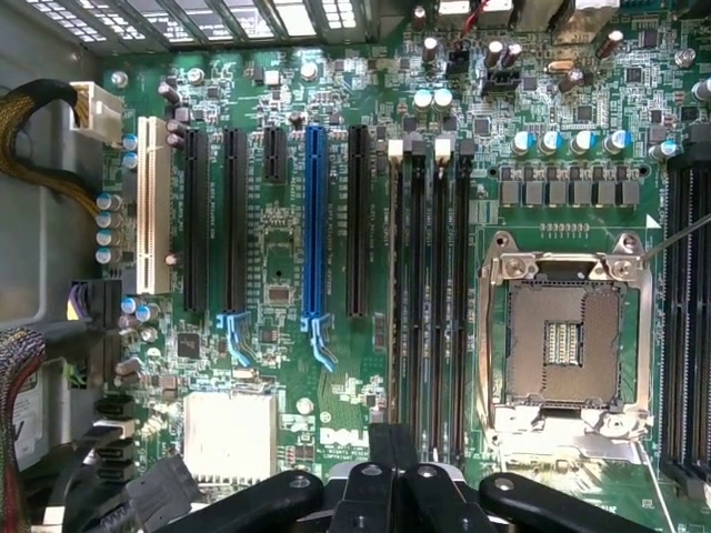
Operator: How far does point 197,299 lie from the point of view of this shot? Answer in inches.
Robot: ~8.5 inches.
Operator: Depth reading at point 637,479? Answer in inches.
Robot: ~7.8 inches.
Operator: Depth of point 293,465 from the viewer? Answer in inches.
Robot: ~8.6 inches.
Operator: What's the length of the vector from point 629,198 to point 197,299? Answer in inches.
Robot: ~8.1 inches.
